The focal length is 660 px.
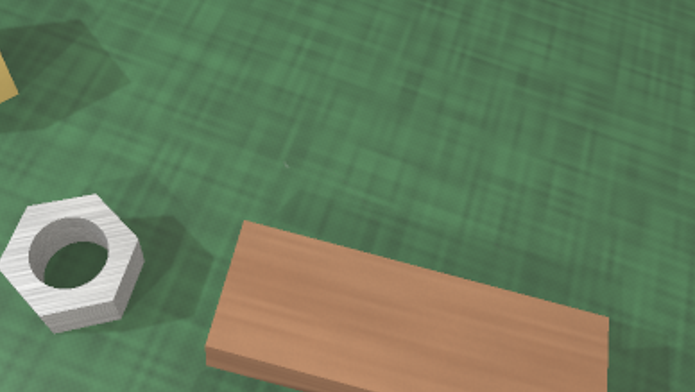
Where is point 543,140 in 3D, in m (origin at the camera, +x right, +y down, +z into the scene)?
(0.067, -0.019, 0.236)

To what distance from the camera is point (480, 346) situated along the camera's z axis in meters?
0.174

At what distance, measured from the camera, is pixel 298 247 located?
17.7 cm

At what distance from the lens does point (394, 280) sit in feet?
0.584

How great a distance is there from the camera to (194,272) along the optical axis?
0.191m

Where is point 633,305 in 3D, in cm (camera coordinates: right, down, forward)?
(8.8, 3.4, 21.3)

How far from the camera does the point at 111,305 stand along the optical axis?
169 millimetres

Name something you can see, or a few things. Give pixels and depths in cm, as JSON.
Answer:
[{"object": "block", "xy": [412, 344], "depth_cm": 17.1}, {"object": "nut", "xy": [63, 231], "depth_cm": 18.0}]

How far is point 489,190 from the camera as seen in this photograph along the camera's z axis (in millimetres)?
223

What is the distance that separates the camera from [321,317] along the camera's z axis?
17.0 centimetres

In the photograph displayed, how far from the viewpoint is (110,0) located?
9.12 inches

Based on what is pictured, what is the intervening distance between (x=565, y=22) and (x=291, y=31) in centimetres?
10.7
